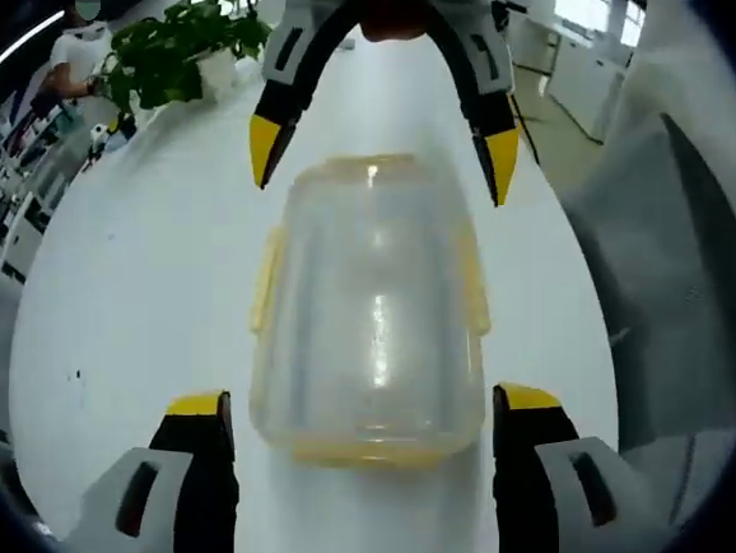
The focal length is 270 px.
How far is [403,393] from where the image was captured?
17.2 cm

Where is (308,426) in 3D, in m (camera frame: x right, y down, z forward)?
(-0.040, 0.104, 0.164)

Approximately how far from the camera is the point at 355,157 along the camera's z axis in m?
0.282

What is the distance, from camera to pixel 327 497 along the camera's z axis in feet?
0.454

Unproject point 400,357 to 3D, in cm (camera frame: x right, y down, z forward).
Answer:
(2.3, 5.7, 18.4)

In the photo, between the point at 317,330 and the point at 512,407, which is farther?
the point at 317,330

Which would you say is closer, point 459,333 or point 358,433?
point 358,433

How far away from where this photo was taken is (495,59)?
9.6cm

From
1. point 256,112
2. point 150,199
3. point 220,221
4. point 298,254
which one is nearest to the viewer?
point 256,112

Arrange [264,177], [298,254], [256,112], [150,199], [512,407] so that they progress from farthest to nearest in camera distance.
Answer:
[150,199]
[298,254]
[264,177]
[256,112]
[512,407]

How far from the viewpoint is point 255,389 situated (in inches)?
6.95

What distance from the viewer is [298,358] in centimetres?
18.7

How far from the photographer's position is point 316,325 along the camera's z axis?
0.197 meters

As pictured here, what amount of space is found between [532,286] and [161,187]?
1.567 feet

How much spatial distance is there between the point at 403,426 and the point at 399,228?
0.160 m

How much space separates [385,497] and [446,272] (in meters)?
0.178

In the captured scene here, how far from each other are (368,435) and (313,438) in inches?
1.48

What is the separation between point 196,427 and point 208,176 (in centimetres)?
32.7

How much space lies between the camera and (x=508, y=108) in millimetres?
115

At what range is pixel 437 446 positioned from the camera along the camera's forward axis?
0.153 meters

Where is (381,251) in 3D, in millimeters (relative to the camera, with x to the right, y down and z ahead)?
(11, -21, 224)

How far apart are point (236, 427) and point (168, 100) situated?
0.604 meters

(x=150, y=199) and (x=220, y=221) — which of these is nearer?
(x=220, y=221)
